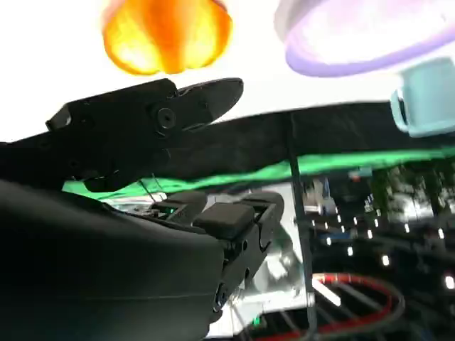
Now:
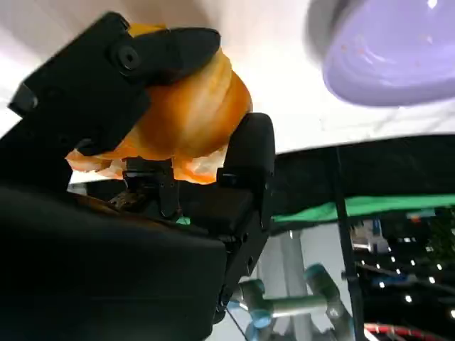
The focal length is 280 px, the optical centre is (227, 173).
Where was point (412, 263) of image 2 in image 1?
[355, 221]
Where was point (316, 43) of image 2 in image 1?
[278, 32]
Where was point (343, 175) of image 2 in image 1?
[297, 137]
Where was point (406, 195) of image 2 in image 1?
[346, 154]
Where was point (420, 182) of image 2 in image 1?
[358, 143]
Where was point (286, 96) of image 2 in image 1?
[255, 68]
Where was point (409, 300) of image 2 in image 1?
[351, 253]
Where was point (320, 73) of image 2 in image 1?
[281, 52]
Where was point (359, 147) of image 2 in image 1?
[310, 113]
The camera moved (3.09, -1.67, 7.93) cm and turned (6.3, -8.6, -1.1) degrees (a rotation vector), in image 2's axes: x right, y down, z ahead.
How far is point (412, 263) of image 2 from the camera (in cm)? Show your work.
Match in image 1: (355, 221)
Lens distortion: small
Without the rotation = (355, 221) rotated by (-6.3, 8.6, 1.1) degrees = (413, 262)
Parallax in x = 413 - 412 = 1 px, too small to triangulate
Depth ≈ 383.5 cm
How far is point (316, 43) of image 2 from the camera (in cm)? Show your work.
Match in image 1: (278, 32)
Lens distortion: small
Without the rotation = (278, 32) rotated by (-6.3, 8.6, 1.1) degrees = (322, 65)
Parallax in y = 65 - 43 = 22 px
Pixels from centre = 65 - 173 = -108 px
Depth = (focal length * move down - pixels from centre * move ahead) / parallax = (280 * (-1.67) - (-108) * 7.93) / 22 = (-467.6 - (-856.44)) / 22 = 388.84 / 22 = 17.7 cm
